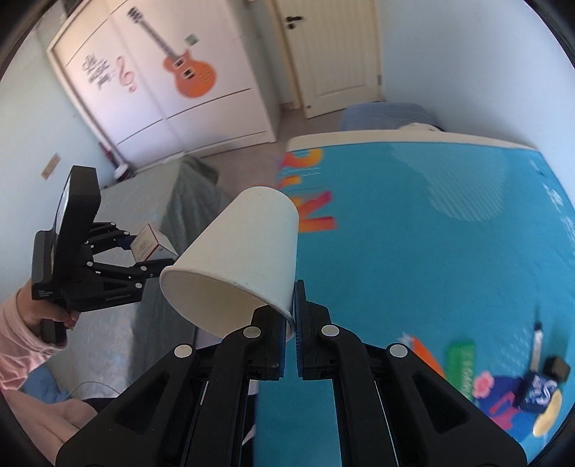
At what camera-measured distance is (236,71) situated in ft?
3.798

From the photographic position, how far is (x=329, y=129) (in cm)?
161.9

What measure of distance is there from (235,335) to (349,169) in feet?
0.978

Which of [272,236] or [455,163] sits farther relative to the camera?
[455,163]

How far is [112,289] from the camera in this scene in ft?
0.488

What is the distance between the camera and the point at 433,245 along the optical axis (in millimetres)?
226

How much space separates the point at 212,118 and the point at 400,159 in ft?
5.366

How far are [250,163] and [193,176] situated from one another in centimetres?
60.3

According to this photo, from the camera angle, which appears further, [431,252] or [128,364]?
[128,364]

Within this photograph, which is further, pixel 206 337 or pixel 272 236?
pixel 206 337

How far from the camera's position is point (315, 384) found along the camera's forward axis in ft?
0.595

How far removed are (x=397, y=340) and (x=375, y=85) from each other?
218.1cm

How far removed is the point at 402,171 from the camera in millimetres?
293

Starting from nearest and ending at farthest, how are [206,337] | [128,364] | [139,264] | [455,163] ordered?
[139,264], [455,163], [128,364], [206,337]

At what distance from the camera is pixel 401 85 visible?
117.7 cm

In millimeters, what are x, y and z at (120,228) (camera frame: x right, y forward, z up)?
(-867, 881, 38)

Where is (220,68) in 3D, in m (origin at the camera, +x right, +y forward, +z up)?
(-0.475, 1.130, 1.134)

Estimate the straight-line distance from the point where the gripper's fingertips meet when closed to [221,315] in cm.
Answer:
4.9

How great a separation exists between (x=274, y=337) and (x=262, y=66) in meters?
1.854

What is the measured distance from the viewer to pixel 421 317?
0.190 metres

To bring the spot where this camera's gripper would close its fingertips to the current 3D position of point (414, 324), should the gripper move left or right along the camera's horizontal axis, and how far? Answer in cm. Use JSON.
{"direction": "right", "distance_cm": 12.6}

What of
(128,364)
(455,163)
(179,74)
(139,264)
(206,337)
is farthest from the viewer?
(179,74)

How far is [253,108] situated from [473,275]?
65.05 inches

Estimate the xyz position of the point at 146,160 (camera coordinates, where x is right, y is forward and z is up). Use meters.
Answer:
(-1.483, 1.832, 0.772)

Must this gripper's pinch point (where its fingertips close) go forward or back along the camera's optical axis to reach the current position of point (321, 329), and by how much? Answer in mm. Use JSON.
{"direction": "back", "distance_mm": 51}

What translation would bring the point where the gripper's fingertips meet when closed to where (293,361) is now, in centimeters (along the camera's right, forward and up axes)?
(0.2, 6.9, -9.1)

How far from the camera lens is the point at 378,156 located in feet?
1.043
